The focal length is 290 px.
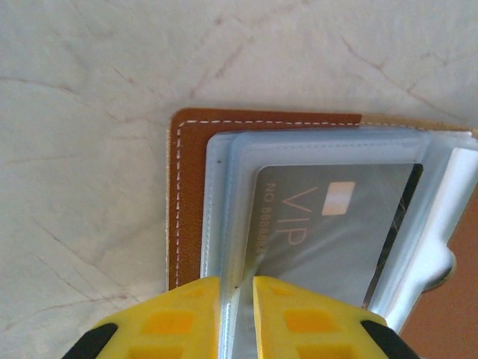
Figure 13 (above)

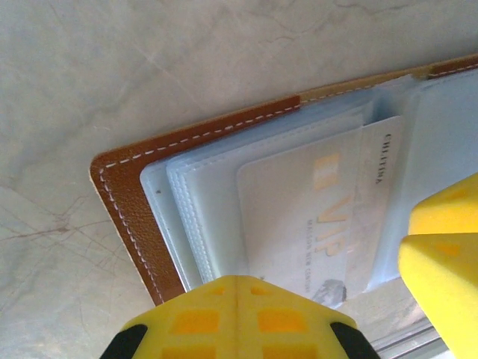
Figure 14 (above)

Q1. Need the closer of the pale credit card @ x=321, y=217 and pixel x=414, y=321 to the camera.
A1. The pale credit card @ x=321, y=217

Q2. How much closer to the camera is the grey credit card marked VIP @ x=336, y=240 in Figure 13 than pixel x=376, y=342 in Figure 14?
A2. 11.5 cm

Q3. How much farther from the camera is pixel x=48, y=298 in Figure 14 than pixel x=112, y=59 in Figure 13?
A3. 2.2 cm

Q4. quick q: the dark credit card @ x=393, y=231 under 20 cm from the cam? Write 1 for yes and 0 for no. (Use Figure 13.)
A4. 1

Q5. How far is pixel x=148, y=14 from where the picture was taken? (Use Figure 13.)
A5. 6.6 cm

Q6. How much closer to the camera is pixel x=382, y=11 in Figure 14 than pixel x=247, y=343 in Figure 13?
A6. 2.3 cm

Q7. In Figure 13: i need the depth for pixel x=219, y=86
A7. 7.7 cm

